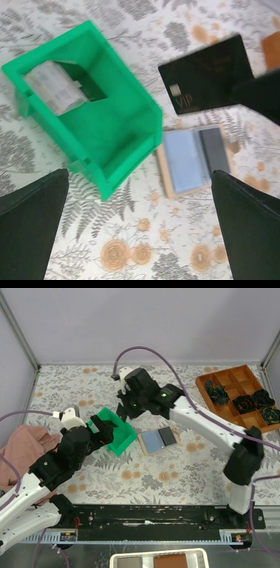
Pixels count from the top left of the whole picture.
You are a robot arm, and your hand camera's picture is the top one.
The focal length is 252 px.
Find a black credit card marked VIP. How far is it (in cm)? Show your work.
Location: (204, 72)
Endpoints: (198, 49), (221, 107)
Apparent size = sqrt((221 - 198)**2 + (107 - 49)**2) = 62 px
True size ~ 5.0 cm
Depth = focal length * true size / apparent size = 252 * 5.0 / 62 = 20.3 cm
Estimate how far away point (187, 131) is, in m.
0.423
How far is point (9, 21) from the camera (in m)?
0.326
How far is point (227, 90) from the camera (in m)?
0.197
